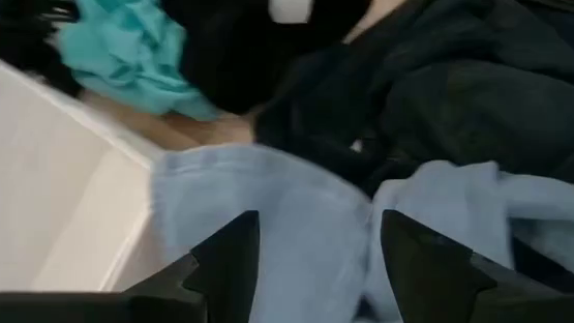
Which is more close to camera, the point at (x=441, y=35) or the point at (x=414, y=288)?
the point at (x=414, y=288)

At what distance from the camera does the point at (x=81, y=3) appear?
roughly 54.6 cm

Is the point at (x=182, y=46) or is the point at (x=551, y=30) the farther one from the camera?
the point at (x=182, y=46)

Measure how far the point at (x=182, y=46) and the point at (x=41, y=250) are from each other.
roughly 40.7 cm

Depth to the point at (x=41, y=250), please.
roughly 53.7 cm

